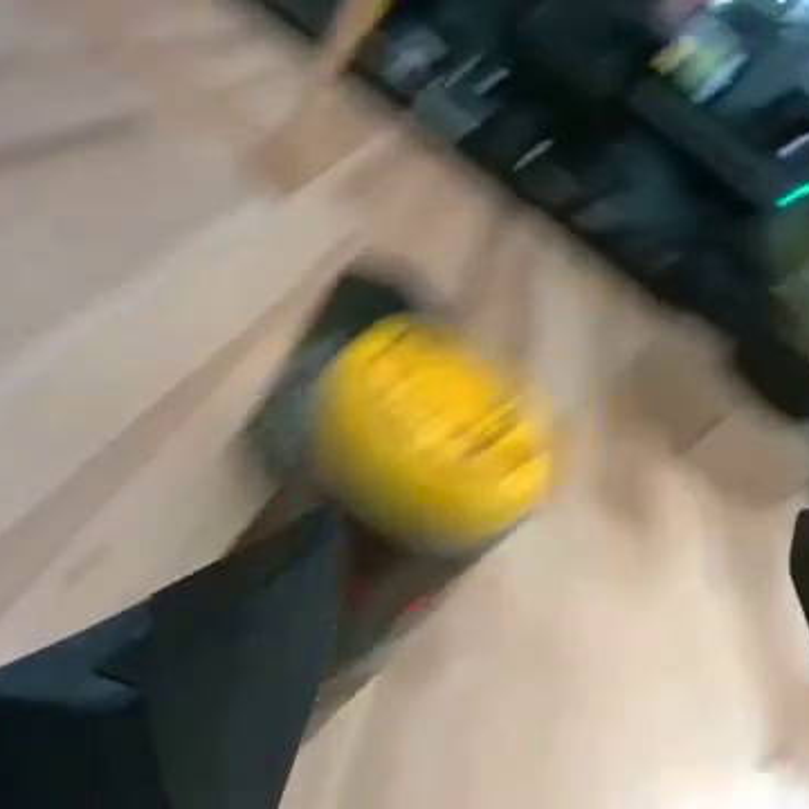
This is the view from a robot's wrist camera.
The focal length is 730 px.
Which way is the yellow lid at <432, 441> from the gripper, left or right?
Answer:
Left
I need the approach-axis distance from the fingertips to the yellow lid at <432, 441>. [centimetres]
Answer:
About 2.8 cm
